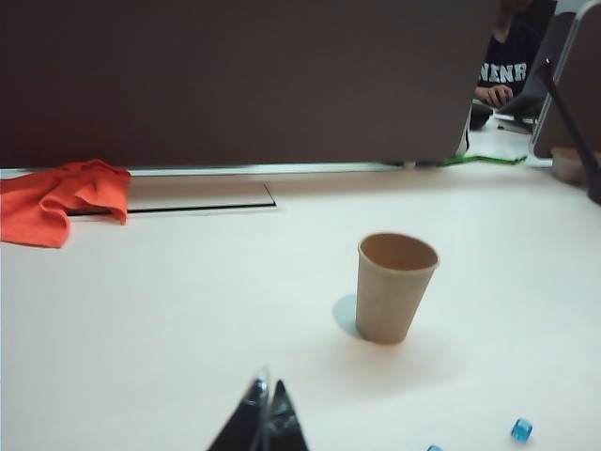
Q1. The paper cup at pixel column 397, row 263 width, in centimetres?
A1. About 5.9 cm.

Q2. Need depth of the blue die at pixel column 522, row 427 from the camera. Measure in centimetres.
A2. Approximately 32.9 cm.

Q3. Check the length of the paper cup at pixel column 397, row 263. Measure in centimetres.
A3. 10.5 cm.

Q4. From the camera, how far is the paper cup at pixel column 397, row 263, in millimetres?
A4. Somewhere near 426 mm.

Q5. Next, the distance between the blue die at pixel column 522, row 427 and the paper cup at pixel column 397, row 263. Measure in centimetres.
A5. The distance is about 17.0 cm.

